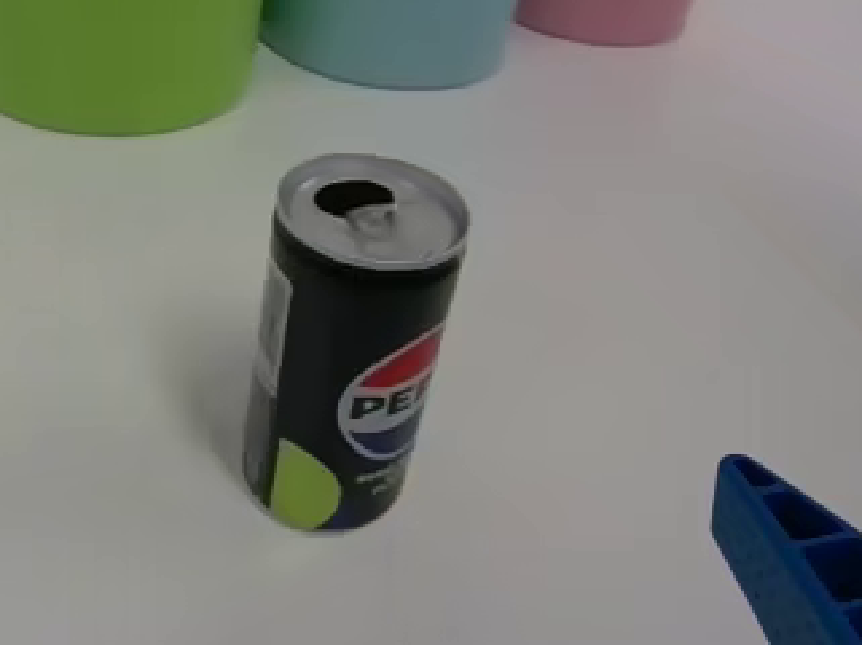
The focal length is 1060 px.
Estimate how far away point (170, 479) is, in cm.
32.4
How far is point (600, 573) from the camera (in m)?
0.314
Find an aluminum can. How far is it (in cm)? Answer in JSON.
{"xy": [363, 342], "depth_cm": 27.3}
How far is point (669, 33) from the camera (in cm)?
67.2
